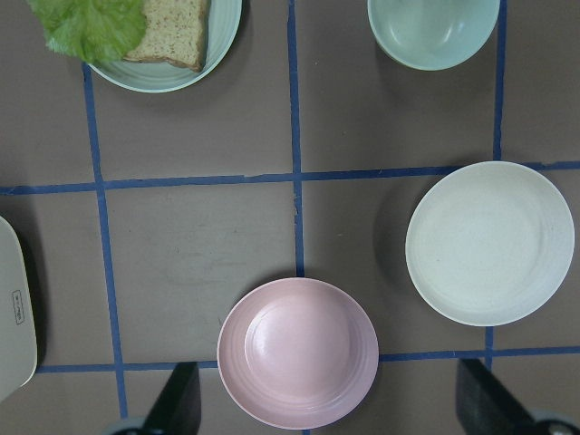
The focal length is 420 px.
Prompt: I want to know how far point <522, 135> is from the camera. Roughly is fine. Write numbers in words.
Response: Fifty-one centimetres.

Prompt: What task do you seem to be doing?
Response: It seems to be a task of arranging or picking up tableware and food on a taped grid, though the exact goal isn't clear.

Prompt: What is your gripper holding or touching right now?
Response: Nothing, it looks empty.

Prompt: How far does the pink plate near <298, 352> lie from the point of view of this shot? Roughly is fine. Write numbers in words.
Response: Fifty-five centimetres.

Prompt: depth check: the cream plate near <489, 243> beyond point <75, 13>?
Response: Yes.

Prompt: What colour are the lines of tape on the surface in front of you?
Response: The lines of tape are blue.

